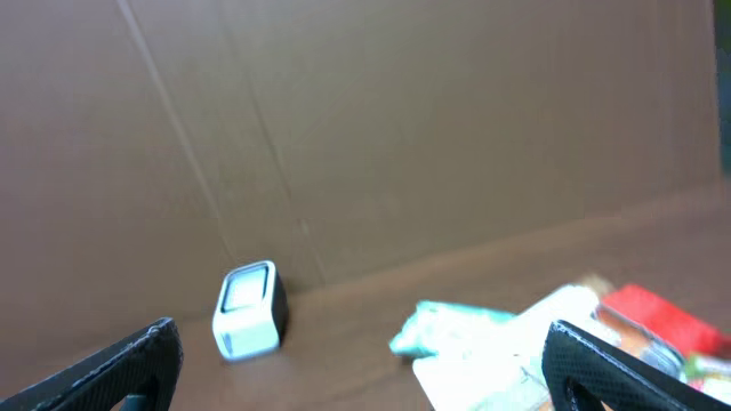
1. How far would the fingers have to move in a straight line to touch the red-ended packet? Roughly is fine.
0.32 m
